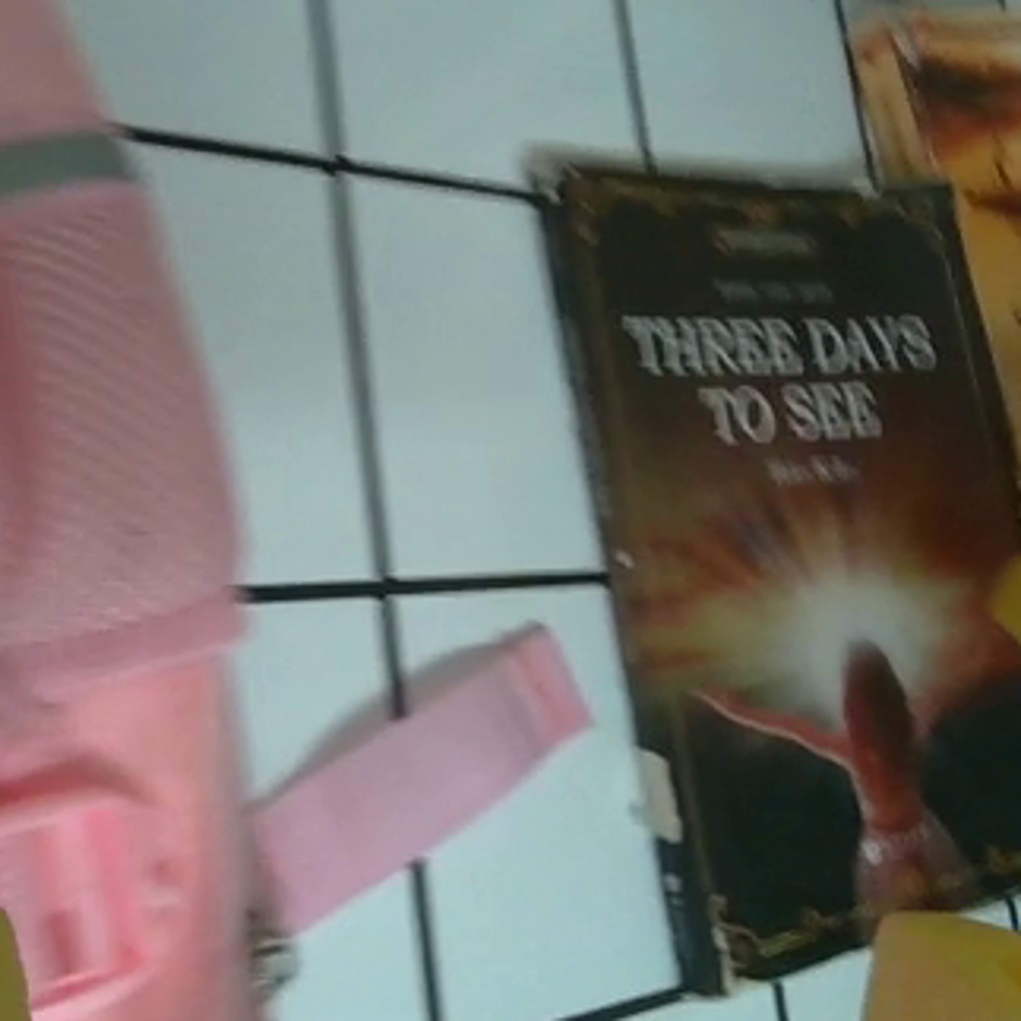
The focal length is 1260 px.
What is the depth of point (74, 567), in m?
0.20
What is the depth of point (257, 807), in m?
0.25
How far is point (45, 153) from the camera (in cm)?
20.3
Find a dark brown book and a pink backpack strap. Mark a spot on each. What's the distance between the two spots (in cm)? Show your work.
Dark brown book: pixel (861, 750), depth ≈ 32.9 cm
Pink backpack strap: pixel (377, 804), depth ≈ 26.3 cm
Offset in the image plane ≈ 12.5 cm
Depth offset = 32.9 − 26.3 = 6.6 cm
Straight-line distance = √(offset in the image plane² + depth offset²) = √(12.5² + 6.6²) = 14.1 cm
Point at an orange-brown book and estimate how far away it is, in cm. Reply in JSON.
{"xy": [994, 102], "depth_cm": 41.5}
